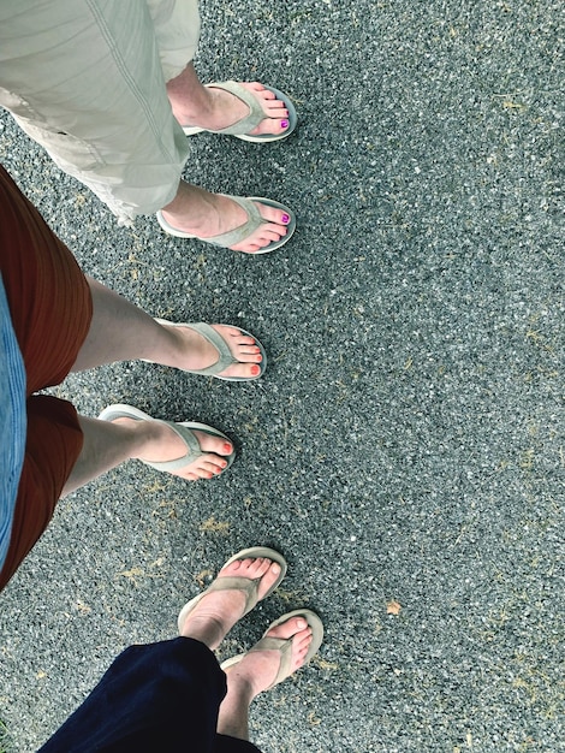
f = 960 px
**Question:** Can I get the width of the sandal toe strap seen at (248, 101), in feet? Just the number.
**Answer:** 0.3

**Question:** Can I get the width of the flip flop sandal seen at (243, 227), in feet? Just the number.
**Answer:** 0.4

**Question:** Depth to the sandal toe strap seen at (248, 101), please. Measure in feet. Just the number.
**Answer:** 6.0

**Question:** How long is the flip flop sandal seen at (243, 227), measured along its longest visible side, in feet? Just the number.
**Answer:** 0.8

